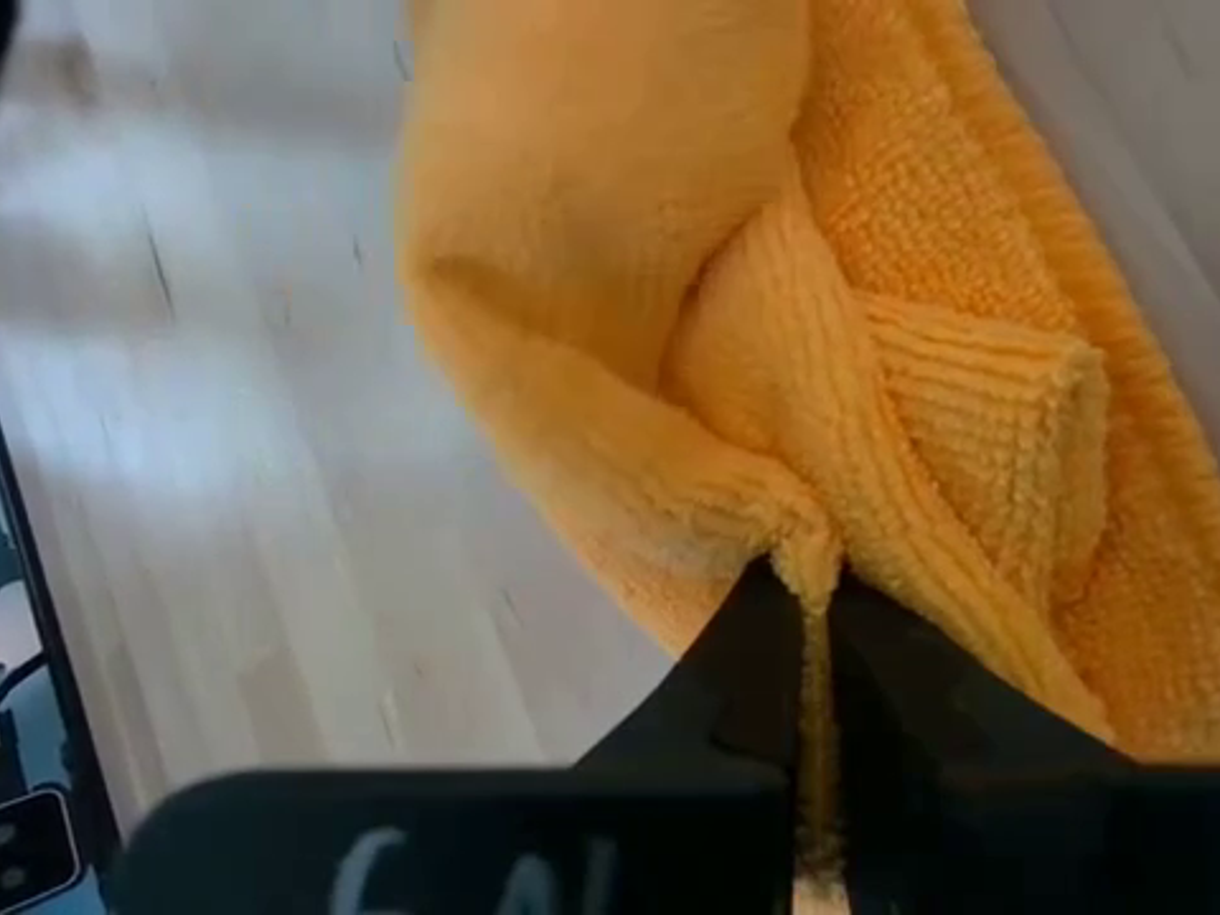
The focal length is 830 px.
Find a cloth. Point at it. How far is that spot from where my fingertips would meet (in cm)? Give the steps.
Where the fingertips would meet: at (813, 603), depth ~ 10.9 cm
Cloth: at (781, 329), depth ~ 9.9 cm
Ahead = object depth - fingertip depth = 9.9 - 10.9 = -1.0 cm
Right of the fingertips ~ -0.5 cm
Down from the fingertips ~ -3.4 cm
Distance = sqrt(ahead**2 + right**2 + down**2) = sqrt((-1.0)**2 + (-0.5)**2 + (-3.4)**2) = 3.6 cm
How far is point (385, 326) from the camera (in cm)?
17.7
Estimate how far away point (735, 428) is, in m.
0.103
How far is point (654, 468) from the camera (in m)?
0.100
